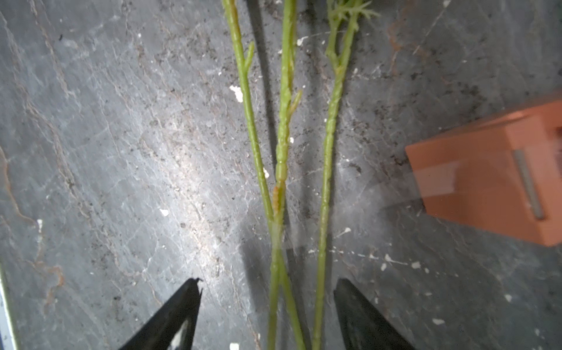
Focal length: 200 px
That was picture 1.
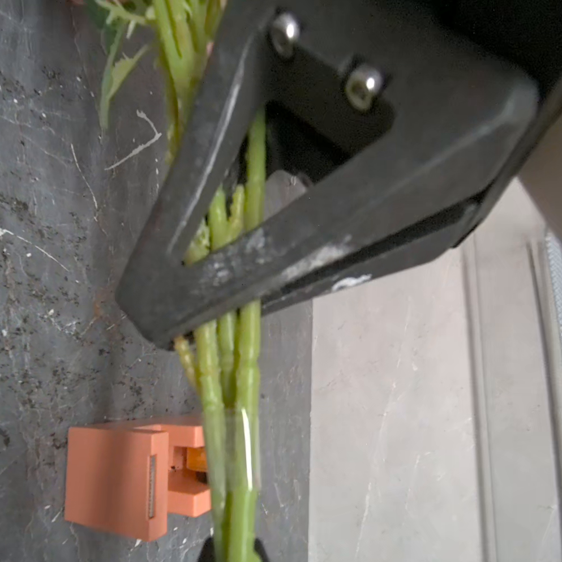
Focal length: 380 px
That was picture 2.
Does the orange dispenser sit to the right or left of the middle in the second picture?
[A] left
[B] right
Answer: A
